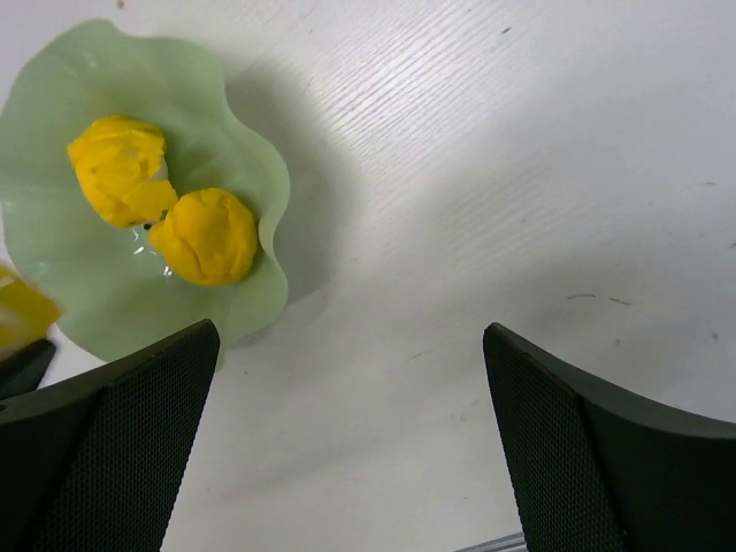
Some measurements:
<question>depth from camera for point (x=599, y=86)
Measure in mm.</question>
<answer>About 243 mm from the camera.</answer>
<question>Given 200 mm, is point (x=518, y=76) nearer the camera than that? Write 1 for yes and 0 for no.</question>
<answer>0</answer>
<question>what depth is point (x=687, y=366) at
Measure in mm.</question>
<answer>I'd estimate 267 mm.</answer>
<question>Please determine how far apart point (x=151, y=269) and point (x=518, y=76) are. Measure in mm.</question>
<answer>They're about 295 mm apart.</answer>
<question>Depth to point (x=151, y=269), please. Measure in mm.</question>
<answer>Roughly 353 mm from the viewpoint.</answer>
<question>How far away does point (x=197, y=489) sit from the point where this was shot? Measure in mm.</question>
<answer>419 mm, roughly.</answer>
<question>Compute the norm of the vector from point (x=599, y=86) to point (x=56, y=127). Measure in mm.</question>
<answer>343 mm or so.</answer>
